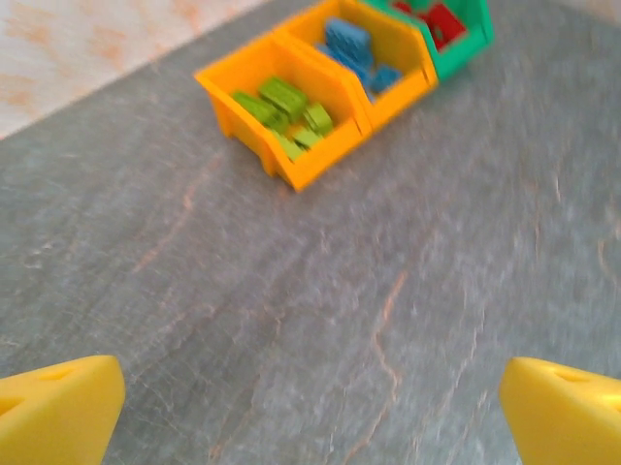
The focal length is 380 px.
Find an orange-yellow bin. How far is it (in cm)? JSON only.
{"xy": [268, 57], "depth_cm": 48.8}
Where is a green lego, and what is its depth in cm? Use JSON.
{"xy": [278, 92], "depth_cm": 49.5}
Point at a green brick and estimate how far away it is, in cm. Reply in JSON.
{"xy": [305, 138], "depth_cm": 44.5}
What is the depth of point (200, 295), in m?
0.39
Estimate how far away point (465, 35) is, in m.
0.51
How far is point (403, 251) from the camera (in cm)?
40.2
